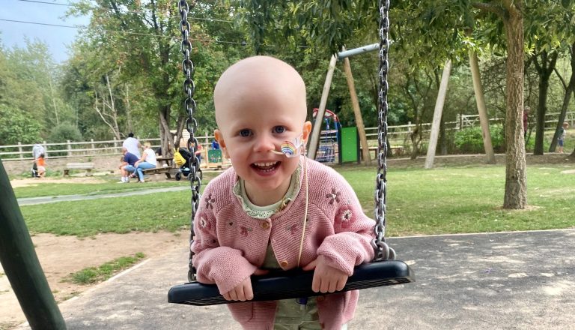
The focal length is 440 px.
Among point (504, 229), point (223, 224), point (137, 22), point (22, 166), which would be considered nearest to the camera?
point (223, 224)

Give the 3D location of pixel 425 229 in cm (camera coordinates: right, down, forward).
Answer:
(176, 81, 559)

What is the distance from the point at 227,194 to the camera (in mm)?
1385

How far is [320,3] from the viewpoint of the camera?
5.16 metres

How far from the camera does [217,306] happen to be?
10.7 feet

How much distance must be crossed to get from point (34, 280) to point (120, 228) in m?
4.66

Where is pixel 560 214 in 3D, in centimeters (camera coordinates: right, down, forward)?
(364, 66, 586)

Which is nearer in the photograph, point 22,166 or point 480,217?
point 480,217

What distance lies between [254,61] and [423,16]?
14.9ft

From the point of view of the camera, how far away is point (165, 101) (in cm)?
1695

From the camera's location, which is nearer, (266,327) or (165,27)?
(266,327)

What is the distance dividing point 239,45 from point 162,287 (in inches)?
590

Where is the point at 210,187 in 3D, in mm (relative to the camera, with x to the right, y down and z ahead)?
(-253, 73, 1452)

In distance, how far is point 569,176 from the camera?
32.7 feet

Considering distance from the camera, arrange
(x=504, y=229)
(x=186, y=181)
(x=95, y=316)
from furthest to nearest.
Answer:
(x=186, y=181) → (x=504, y=229) → (x=95, y=316)

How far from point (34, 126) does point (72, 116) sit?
8.38 m

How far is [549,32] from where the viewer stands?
5422mm

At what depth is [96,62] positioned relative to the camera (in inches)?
680

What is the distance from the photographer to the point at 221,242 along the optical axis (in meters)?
1.38

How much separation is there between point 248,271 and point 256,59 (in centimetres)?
61

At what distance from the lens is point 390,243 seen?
489 centimetres

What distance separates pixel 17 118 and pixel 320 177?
41111 millimetres

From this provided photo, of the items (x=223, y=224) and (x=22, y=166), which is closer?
(x=223, y=224)
